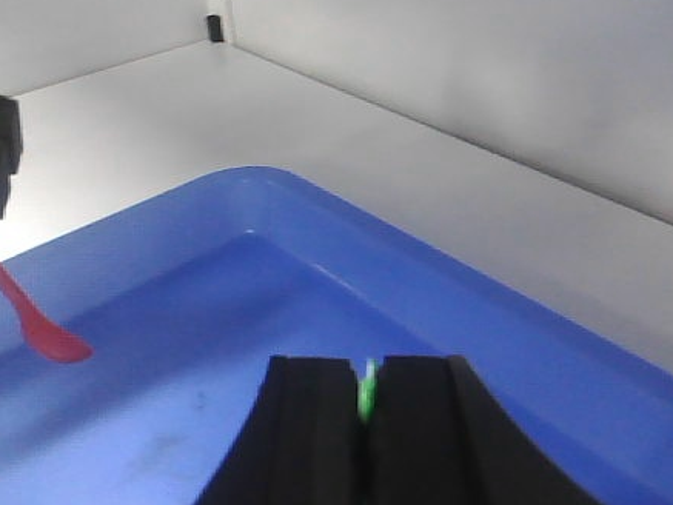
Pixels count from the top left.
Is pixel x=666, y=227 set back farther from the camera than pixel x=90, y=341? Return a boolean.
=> true
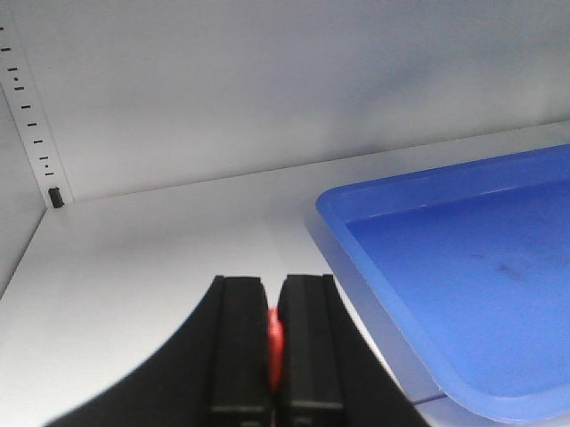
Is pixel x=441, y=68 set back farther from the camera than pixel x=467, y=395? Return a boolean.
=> true
